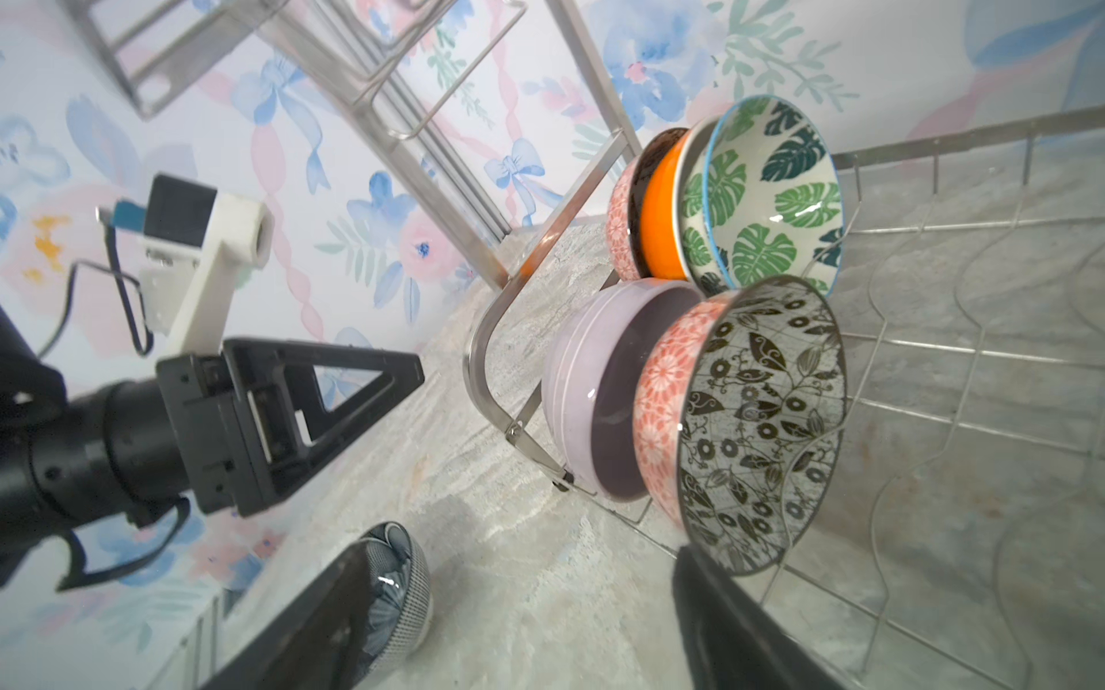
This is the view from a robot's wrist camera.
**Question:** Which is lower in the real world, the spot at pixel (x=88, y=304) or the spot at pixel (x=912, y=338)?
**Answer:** the spot at pixel (x=912, y=338)

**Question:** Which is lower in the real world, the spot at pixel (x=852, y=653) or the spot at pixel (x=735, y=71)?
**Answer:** the spot at pixel (x=852, y=653)

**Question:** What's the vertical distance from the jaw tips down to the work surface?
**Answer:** 7.2 in

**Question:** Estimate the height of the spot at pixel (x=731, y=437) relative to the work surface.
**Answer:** 2.2 in

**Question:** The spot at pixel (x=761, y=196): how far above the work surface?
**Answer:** 3.2 in

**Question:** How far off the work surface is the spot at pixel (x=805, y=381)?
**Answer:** 2.6 in

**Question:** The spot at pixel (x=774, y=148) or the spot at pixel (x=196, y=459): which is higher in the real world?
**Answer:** the spot at pixel (x=196, y=459)

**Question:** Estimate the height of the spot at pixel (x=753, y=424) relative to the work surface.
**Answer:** 2.1 in

